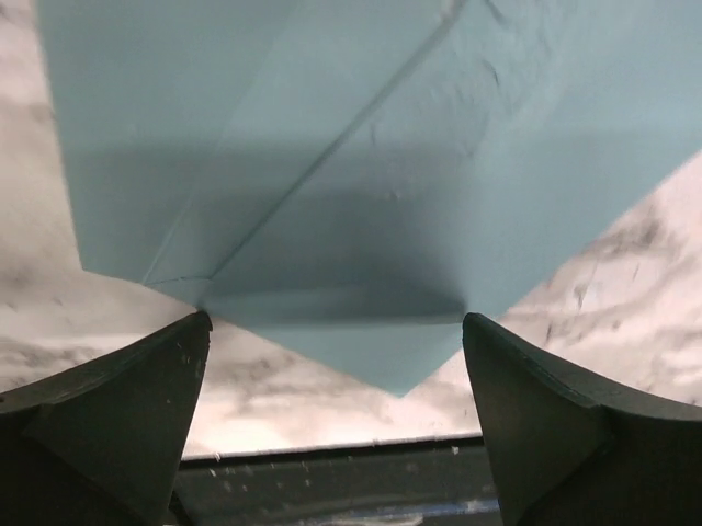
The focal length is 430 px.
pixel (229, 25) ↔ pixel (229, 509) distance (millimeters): 241
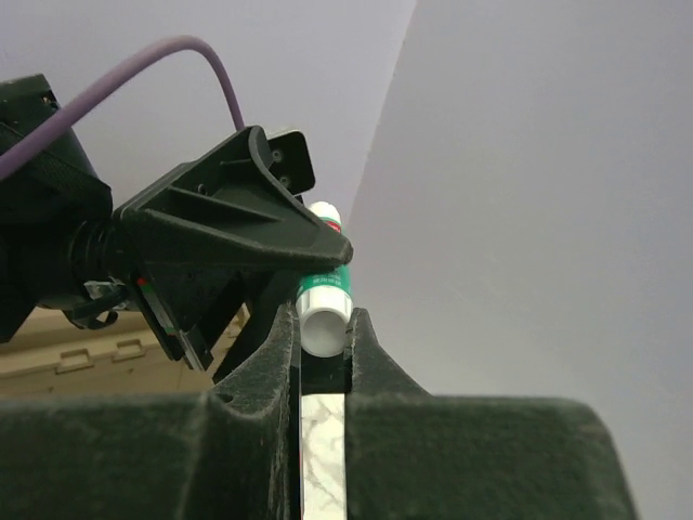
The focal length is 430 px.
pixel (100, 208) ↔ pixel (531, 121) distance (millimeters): 545
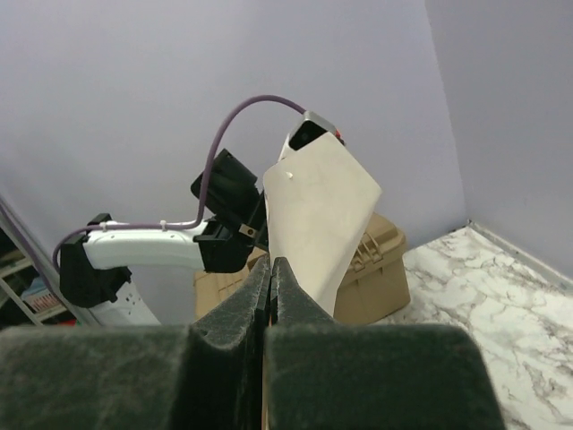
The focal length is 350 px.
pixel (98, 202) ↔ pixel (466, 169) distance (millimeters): 915
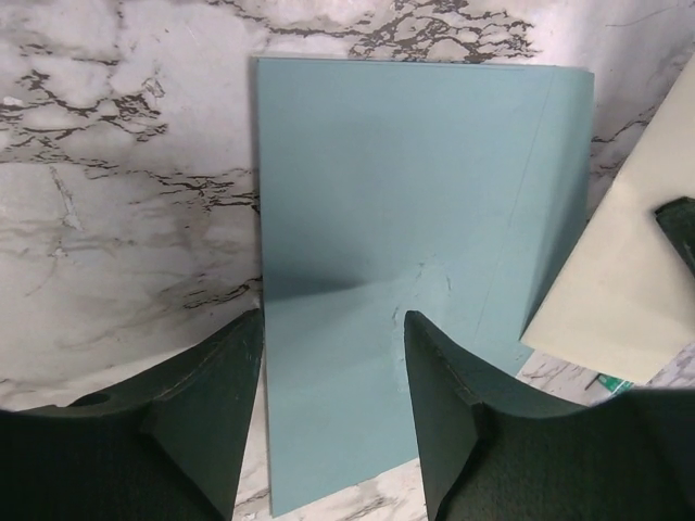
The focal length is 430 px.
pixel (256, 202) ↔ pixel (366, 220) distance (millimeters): 41
